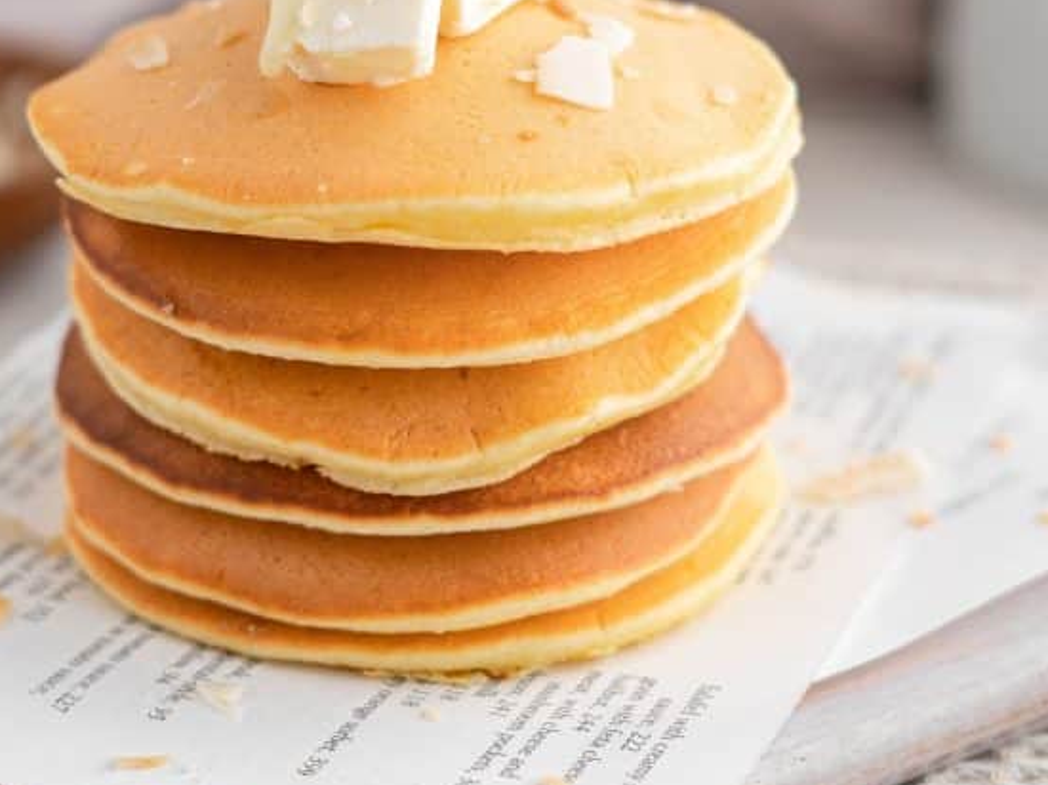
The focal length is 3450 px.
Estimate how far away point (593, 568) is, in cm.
47.9
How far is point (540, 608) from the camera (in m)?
0.476
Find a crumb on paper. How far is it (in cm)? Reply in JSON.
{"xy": [867, 479], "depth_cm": 53.5}
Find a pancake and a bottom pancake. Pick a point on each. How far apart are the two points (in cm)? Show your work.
Pancake: at (425, 130), depth ≈ 46.1 cm
Bottom pancake: at (490, 641), depth ≈ 47.8 cm
Offset in the image plane ≈ 7.1 cm
Depth offset = 47.8 − 46.1 = 1.7 cm
Total distance = √(offset in the image plane² + depth offset²) = √(7.1² + 1.7²) = 7.3 cm
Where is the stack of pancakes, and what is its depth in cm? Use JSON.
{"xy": [422, 336], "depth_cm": 46.0}
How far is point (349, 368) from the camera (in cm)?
47.1
